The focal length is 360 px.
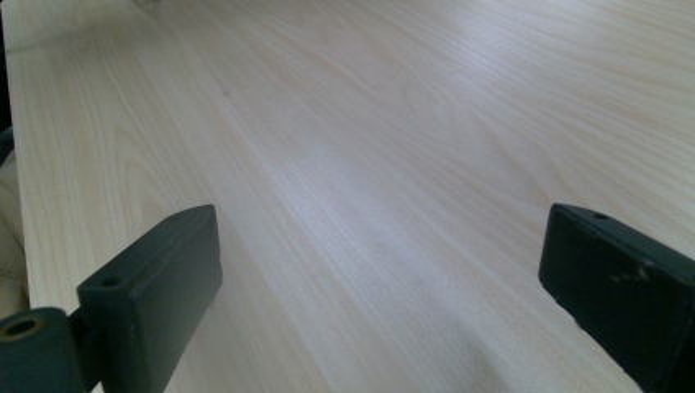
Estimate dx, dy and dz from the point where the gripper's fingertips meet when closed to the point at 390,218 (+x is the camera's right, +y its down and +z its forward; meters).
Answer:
(0.013, 0.005, 0.069)

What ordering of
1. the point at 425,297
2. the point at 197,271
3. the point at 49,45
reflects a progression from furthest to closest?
the point at 49,45
the point at 425,297
the point at 197,271

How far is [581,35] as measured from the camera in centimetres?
24.3

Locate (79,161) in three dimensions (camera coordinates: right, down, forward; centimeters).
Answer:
(-18.2, -2.4, 24.0)

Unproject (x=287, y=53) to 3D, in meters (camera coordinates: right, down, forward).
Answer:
(-0.047, -0.113, 0.280)

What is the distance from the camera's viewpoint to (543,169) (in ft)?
0.608

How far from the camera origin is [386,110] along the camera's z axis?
22.7cm

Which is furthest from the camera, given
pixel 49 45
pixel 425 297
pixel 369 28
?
pixel 49 45

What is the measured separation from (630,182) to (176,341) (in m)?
0.205

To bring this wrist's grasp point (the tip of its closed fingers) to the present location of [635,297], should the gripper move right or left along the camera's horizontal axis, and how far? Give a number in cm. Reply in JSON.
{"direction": "right", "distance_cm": 4.7}

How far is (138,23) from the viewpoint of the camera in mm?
348

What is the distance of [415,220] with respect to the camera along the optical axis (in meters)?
0.179

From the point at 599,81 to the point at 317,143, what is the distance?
0.580ft

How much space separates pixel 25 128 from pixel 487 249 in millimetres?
337

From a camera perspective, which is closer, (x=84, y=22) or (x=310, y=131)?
(x=310, y=131)

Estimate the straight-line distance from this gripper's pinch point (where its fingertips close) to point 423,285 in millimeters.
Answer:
63

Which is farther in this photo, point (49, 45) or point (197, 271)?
point (49, 45)

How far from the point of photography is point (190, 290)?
3.00 inches

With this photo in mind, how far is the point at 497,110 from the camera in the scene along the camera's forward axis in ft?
0.700

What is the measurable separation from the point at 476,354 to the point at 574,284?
0.069m

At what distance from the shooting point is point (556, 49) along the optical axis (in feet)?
0.781

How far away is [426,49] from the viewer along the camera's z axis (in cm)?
25.7

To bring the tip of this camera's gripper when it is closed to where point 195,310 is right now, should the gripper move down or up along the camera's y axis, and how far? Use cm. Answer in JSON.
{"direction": "down", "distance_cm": 1.9}

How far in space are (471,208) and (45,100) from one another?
0.341 metres

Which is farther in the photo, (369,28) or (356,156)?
(369,28)

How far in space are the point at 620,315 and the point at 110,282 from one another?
9.8 centimetres

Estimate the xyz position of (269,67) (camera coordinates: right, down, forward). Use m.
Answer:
(-0.059, -0.098, 0.273)
